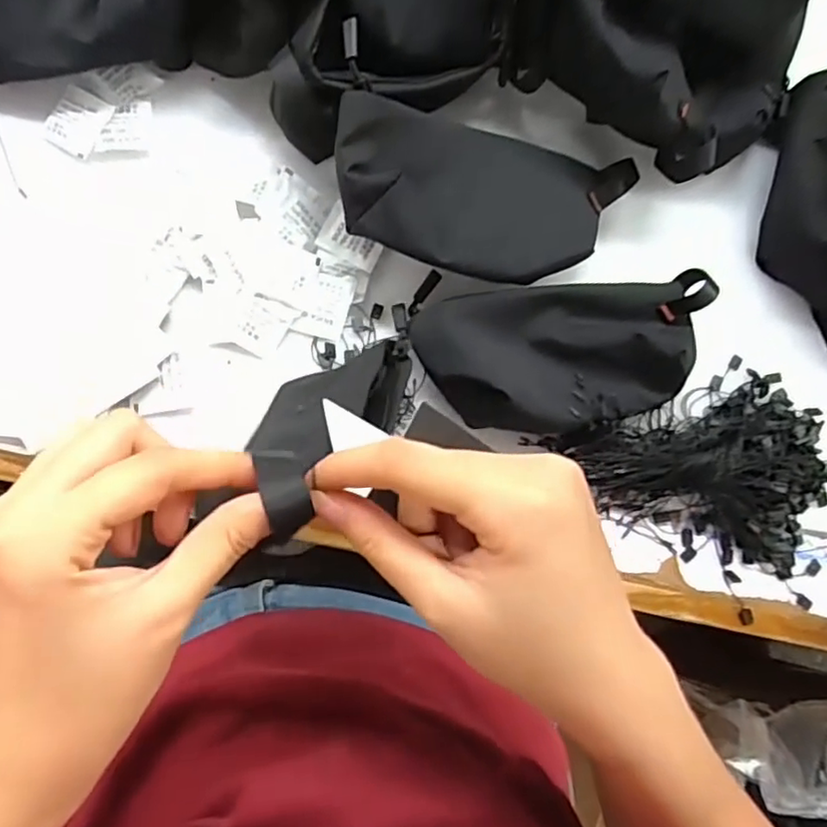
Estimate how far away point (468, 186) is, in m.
0.373
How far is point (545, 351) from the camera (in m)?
0.389
